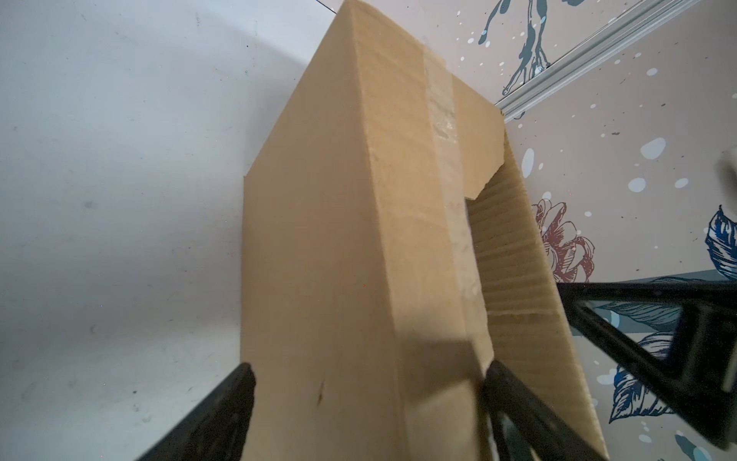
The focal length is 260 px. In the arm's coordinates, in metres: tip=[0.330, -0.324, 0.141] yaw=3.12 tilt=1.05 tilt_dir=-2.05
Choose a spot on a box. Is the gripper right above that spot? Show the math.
Box: at (387, 329)
Where the gripper would land: (365, 374)
Gap right in the picture ≈ -0.010 m, after correcting for the viewing angle (in raw pixels, the point is right of the landing spot)
Gap up in the picture ≈ 0.013 m
Picture right, in the arm's axes = (cos(yaw), sin(yaw)) = (cos(3.12), sin(3.12)) = (-1.000, 0.022)
Picture up, in the arm's axes = (-sin(yaw), cos(yaw)) = (-0.022, -1.000)
Move = gap right × picture right + gap up × picture up = -0.010 × (-1.000, 0.022) + 0.013 × (-0.022, -1.000) = (0.010, -0.013) m
New position = tip + move = (0.330, -0.324) + (0.010, -0.013) = (0.340, -0.337) m
Length of the move = √(0.010² + (-0.013)²) = 0.016 m
Lined up (within 0.02 m)? 0.016 < 0.02, so yes
